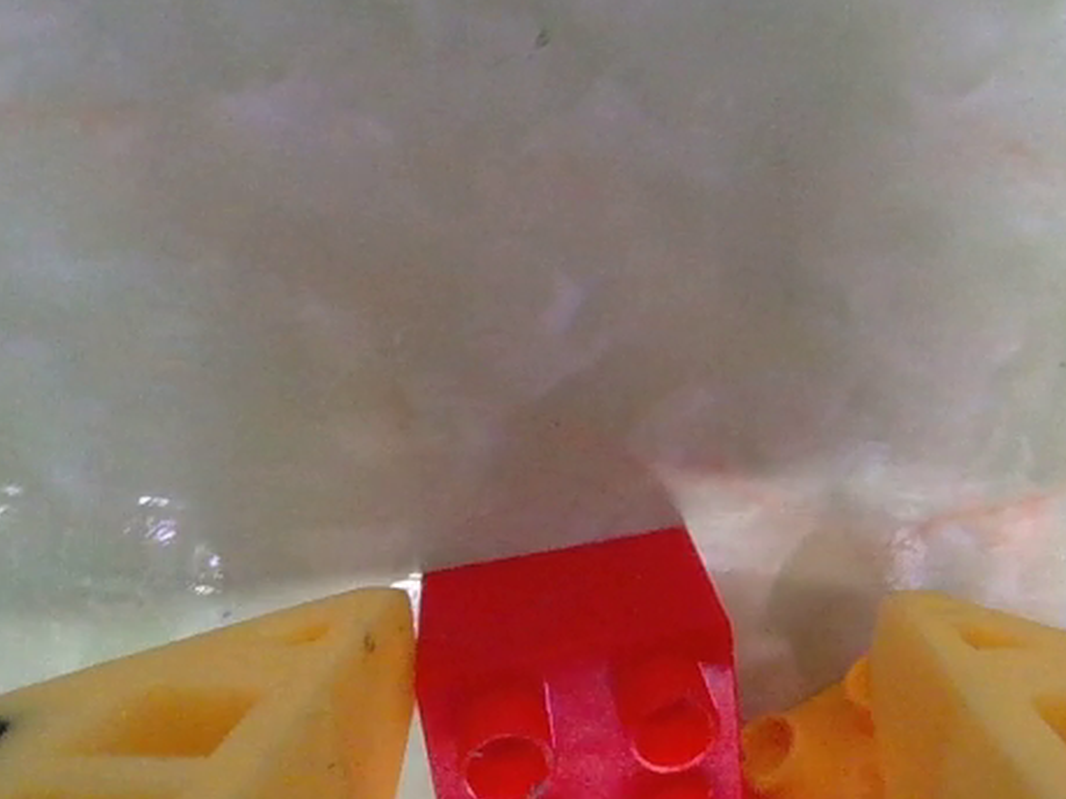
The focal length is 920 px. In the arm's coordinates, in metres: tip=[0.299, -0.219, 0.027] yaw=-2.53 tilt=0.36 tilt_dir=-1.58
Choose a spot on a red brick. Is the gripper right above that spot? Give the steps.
Red brick: at (574, 665)
Going straight down, the gripper lands at: (642, 577)
Gap right in the image ≈ -0.007 m
Gap up in the image ≈ -0.003 m
Image right, in the arm's axes = (cos(yaw), sin(yaw)) = (cos(-2.53), sin(-2.53)) = (-0.819, -0.574)
Image up, in the arm's axes = (-sin(yaw), cos(yaw)) = (0.574, -0.819)
Move = gap right × image right + gap up × image up = -0.007 × (-0.819, -0.574) + (-0.003) × (0.574, -0.819) = (0.004, 0.006) m
Target = tip + move = (0.299, -0.219) + (0.004, 0.006) = (0.303, -0.213) m
Length of the move = √(0.004² + 0.006²) = 0.007 m
Lined up (within 0.02 m)? 0.007 < 0.02, so yes
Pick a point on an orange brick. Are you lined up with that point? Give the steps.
Orange brick: at (795, 769)
Going straight down, the gripper lands at: (642, 577)
Gap right in the image ≈ 0.019 m
Gap up in the image ≈ -0.028 m
Image right, in the arm's axes = (cos(yaw), sin(yaw)) = (cos(-2.53), sin(-2.53)) = (-0.819, -0.574)
Image up, in the arm's axes = (-sin(yaw), cos(yaw)) = (0.574, -0.819)
Move = gap right × image right + gap up × image up = 0.019 × (-0.819, -0.574) + (-0.028) × (0.574, -0.819) = (-0.032, 0.012) m
Target = tip + move = (0.299, -0.219) + (-0.032, 0.012) = (0.267, -0.207) m
Length of the move = √((-0.032)² + 0.012²) = 0.034 m
Lined up (within 0.02 m)? 0.034 ≥ 0.02, so no
